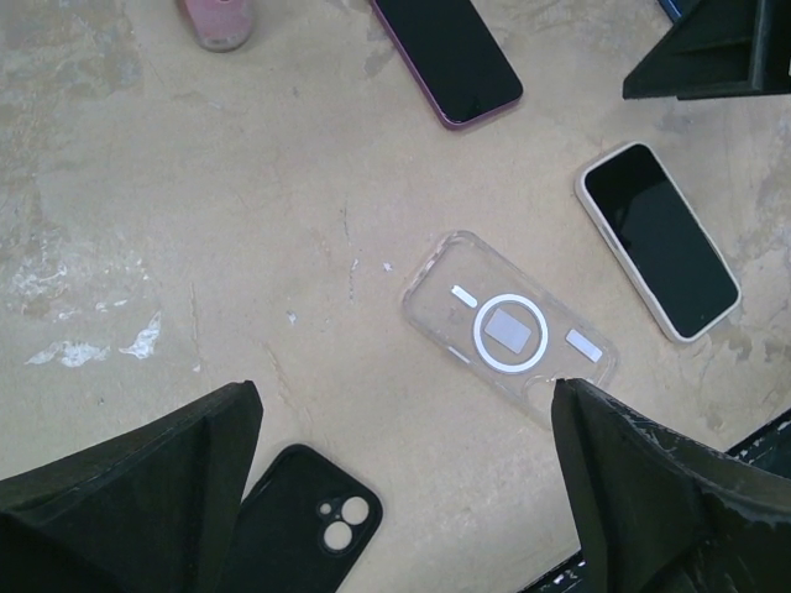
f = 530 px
Q1. Tell me the actual length of the phone near (629, 194).
a) 0.152 m
b) 0.301 m
A1. a

Q2. Please compute the straight-line distance between the white case near (658, 311) and the small pink bottle near (225, 36).
a) 0.242 m
b) 0.353 m
c) 0.165 m
d) 0.113 m
A2. b

Q3. Work out how far the phone near (629, 194) is from the camera's viewpoint.
a) 0.258 m
b) 0.398 m
c) 0.613 m
d) 0.168 m
A3. b

